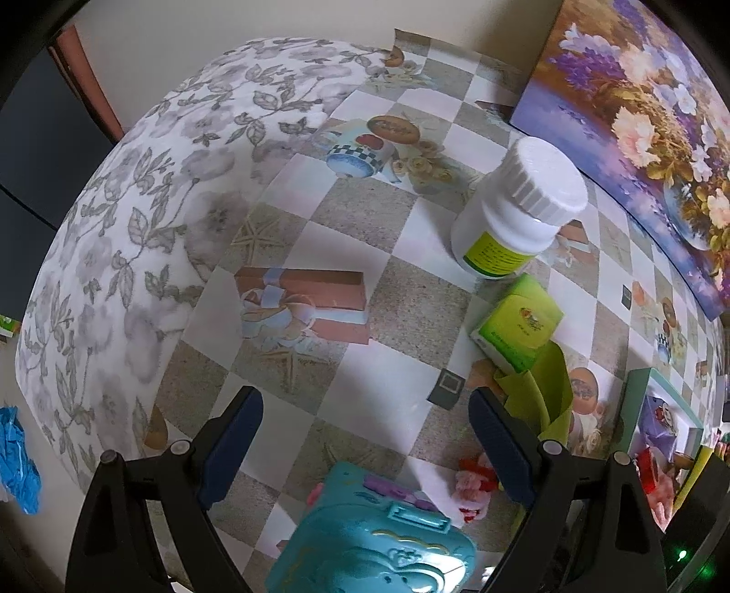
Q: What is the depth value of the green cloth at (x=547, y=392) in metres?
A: 0.169
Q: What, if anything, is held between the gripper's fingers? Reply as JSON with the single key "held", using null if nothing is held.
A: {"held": null}
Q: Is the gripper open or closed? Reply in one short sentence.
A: The gripper is open.
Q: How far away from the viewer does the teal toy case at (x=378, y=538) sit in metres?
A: 0.079
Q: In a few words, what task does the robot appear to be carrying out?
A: Tabletop pick-and-place of small items
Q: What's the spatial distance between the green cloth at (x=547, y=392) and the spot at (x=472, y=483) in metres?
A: 0.086
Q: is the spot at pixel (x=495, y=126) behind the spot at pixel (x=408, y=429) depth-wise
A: yes
